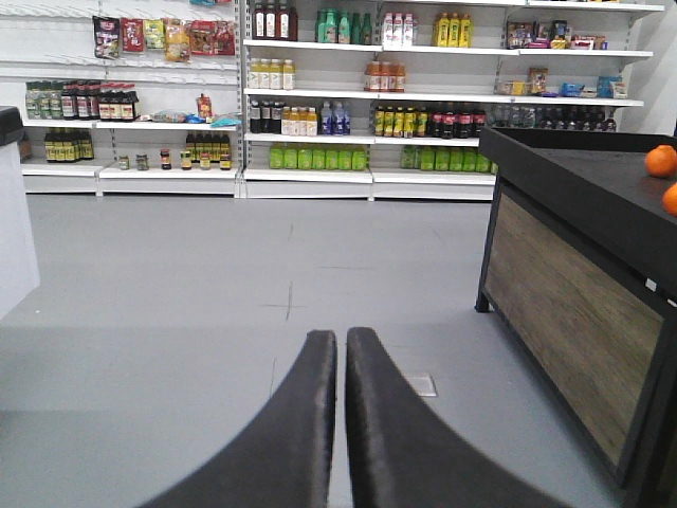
- Please give distance of the spot at (308, 225) from the spot at (286, 24).
Options: 46 cm | 78 cm | 131 cm
- 131 cm
- Could you check which is nearer to the camera, the spot at (94, 229) or the spot at (256, 392)?
Options: the spot at (256, 392) | the spot at (94, 229)
- the spot at (256, 392)
- The spot at (117, 87) or the spot at (506, 262): which one is nearer the camera?
Options: the spot at (506, 262) | the spot at (117, 87)
- the spot at (506, 262)
- what depth is the spot at (308, 225) at
Options: 554 cm | 313 cm | 177 cm
- 313 cm
- How far would I have to move to get from the spot at (117, 87) to the spot at (506, 262) in a straight line?
Options: 706 cm | 453 cm | 291 cm | 1098 cm
- 291 cm
- The spot at (256, 392) and the spot at (545, 481): distance?
Options: 45 cm | 85 cm | 24 cm
- 85 cm
- Give me the depth of the spot at (286, 24).
Options: 543 cm | 336 cm
- 336 cm
- I'd like the distance from the camera to the spot at (545, 481).
Options: 135 cm | 213 cm
- 135 cm
